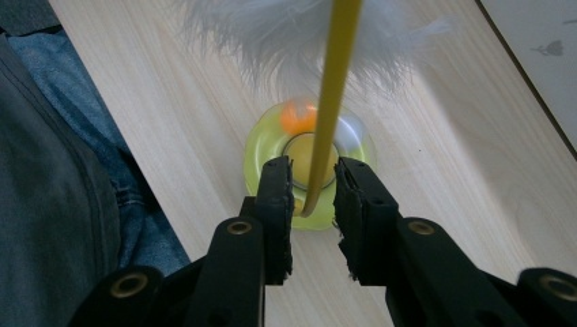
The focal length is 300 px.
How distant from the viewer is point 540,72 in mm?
232

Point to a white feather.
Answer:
[272, 34]

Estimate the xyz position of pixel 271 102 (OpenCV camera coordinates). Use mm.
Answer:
(-13, -49, 240)

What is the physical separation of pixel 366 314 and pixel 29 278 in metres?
0.24

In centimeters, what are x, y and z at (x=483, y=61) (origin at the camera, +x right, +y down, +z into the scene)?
(16.7, -8.6, 25.1)

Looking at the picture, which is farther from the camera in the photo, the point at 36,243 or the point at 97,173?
the point at 97,173

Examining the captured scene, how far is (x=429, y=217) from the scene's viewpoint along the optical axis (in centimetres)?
23.6

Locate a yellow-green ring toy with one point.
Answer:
[259, 160]

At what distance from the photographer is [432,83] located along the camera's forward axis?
0.811 feet

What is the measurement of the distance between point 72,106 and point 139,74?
8.0 centimetres

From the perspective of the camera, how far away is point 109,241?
238mm

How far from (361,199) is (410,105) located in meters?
0.19

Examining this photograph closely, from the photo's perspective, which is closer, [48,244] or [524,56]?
[48,244]

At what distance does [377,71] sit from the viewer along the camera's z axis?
0.811ft

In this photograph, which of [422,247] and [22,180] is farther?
[22,180]

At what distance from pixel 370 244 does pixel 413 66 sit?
0.22 m

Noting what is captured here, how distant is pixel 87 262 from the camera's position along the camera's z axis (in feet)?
0.73

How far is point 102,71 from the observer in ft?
0.78

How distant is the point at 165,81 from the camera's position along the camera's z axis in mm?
239
